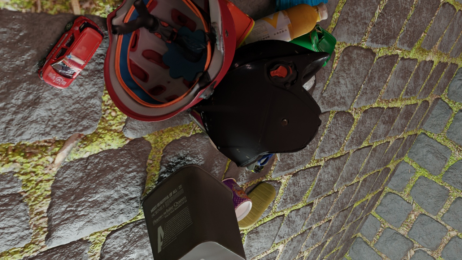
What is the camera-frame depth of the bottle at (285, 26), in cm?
72.5
